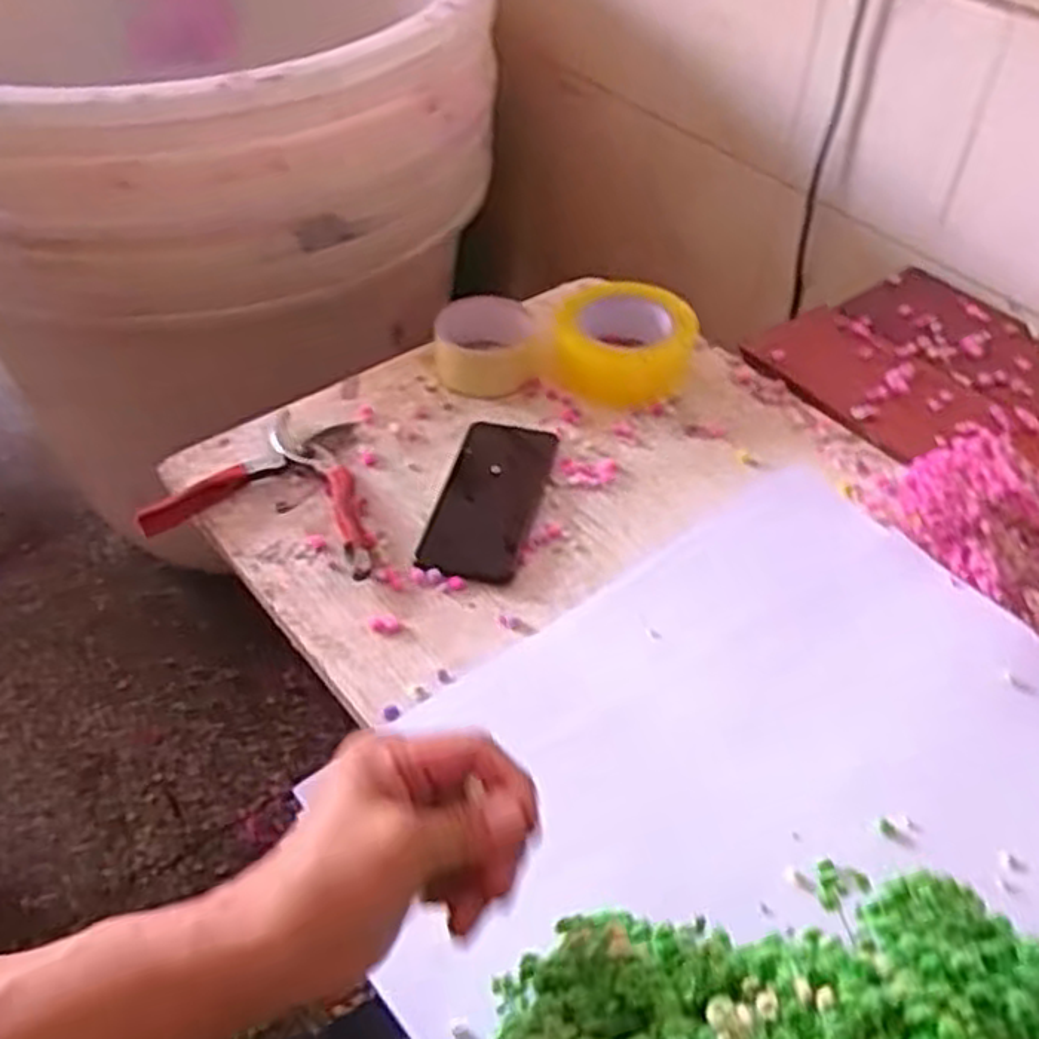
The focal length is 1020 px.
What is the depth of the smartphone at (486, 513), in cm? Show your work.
Opposite edges: (516, 426), (462, 578)
Real size across the view ≈ 12.3 cm
Apparent size = √((516 − 462)² + (578 − 426)²) = 161 px
Depth = focal length × real size / apparent size = 1020 × 12.3 / 161 = 77.9 cm
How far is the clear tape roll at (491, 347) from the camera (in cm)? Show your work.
Opposite edges: (484, 295), (484, 399)
Real size across the view ≈ 9.1 cm
Apparent size = 399 − 295 = 104 px
Depth = focal length × real size / apparent size = 1020 × 9.1 / 104 = 89.2 cm
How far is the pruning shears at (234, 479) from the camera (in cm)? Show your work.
Opposite edges: (136, 523), (359, 422)
Real size across the view ≈ 18.7 cm
Apparent size = √((359 − 136)² + (523 − 422)²) = 245 px
Depth = focal length × real size / apparent size = 1020 × 18.7 / 245 = 77.9 cm
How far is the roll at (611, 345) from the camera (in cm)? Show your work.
Opposite edges: (542, 341), (698, 341)
Real size across the view ≈ 13.6 cm
Apparent size = 698 − 542 = 156 px
Depth = focal length × real size / apparent size = 1020 × 13.6 / 156 = 88.9 cm
